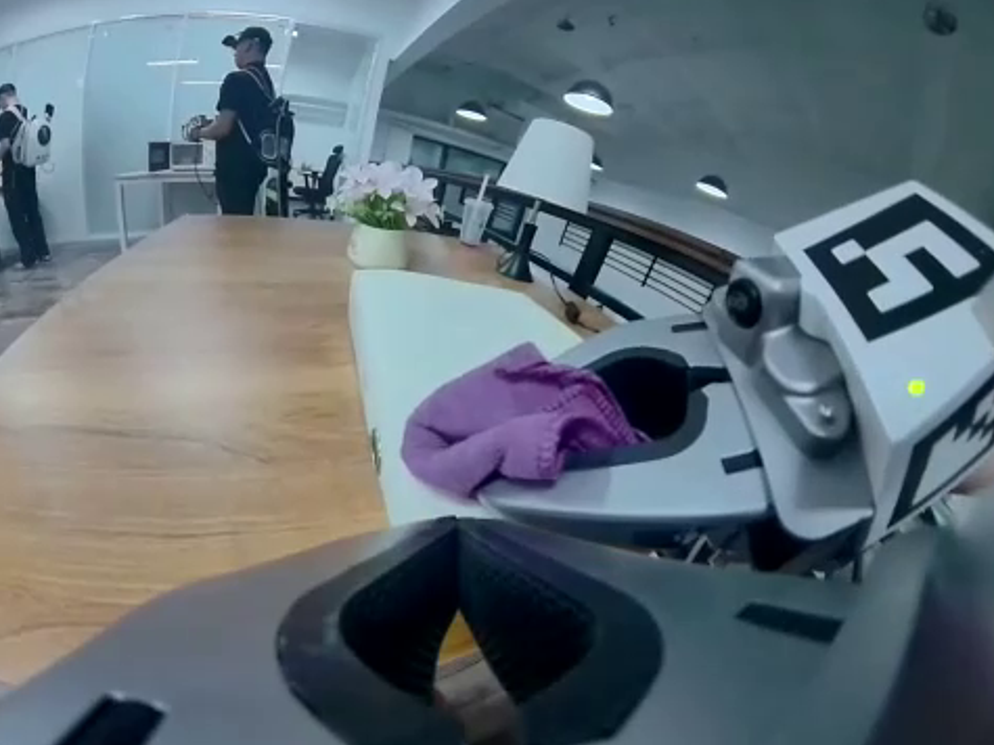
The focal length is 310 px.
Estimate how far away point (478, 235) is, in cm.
93.4
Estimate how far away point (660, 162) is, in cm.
409.7
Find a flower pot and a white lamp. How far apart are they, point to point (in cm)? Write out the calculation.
Flower pot: at (383, 241), depth ~ 53.1 cm
White lamp: at (549, 168), depth ~ 59.4 cm
Difference in the image plane ~ 38.0 cm
Depth difference = 59.4 - 53.1 = 6.3 cm
Straight-line distance = sqrt(difference in the image plane**2 + depth difference**2) = sqrt(38.0**2 + 6.3**2) = 38.5 cm
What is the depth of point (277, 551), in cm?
14.1
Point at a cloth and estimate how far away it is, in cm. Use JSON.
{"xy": [513, 421], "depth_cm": 10.4}
